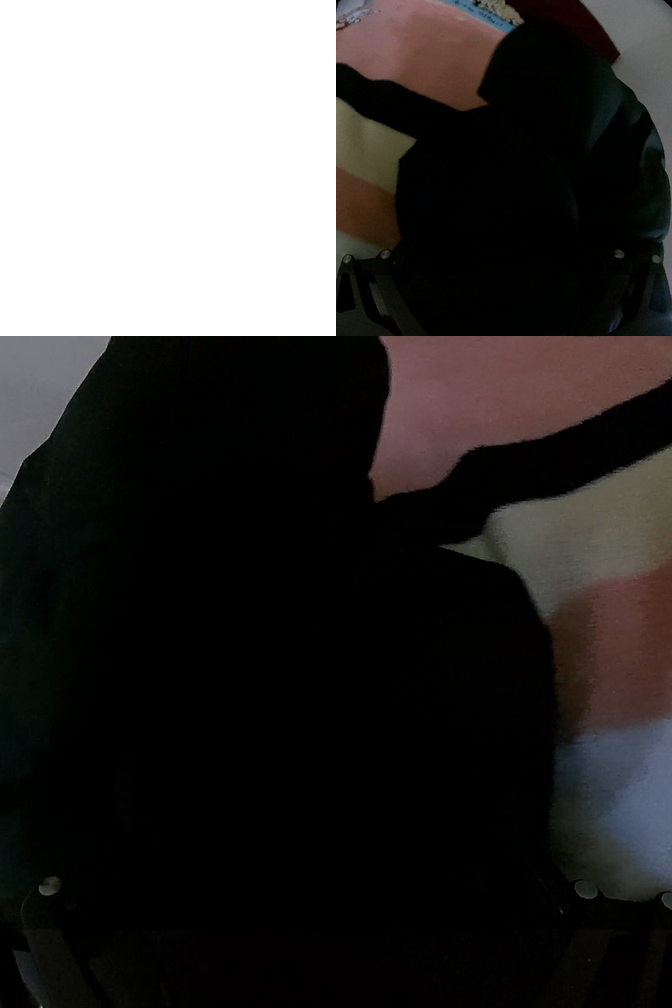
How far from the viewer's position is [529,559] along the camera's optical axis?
98mm

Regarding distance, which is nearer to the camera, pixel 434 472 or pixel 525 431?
pixel 525 431

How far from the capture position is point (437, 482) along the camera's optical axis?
14.1 centimetres

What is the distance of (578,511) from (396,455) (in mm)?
114

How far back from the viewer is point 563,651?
0.083 meters

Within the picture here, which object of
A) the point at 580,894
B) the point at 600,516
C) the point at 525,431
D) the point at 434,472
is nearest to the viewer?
the point at 580,894

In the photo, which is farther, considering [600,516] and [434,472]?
[434,472]

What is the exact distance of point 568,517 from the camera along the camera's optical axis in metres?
0.091

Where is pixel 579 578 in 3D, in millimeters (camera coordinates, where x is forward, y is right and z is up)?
(83, 69, 28)

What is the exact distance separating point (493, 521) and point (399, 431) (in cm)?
11.3

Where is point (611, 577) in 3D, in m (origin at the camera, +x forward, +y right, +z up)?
(0.076, 0.075, 0.028)

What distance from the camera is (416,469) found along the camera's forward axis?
0.509 ft

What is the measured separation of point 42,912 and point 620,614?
156 mm

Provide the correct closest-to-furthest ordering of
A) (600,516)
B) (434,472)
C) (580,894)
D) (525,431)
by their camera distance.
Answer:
(580,894) < (600,516) < (525,431) < (434,472)

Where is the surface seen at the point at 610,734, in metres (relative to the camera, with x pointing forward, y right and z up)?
(0.067, 0.065, -0.013)

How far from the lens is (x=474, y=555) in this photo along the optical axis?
11.3cm

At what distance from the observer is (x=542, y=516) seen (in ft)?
0.322

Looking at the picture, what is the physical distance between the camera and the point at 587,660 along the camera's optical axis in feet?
0.249

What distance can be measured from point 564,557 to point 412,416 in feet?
0.491

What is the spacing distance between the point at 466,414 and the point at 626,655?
0.493ft

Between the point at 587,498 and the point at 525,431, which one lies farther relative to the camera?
the point at 525,431

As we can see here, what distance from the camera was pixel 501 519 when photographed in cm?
11.0
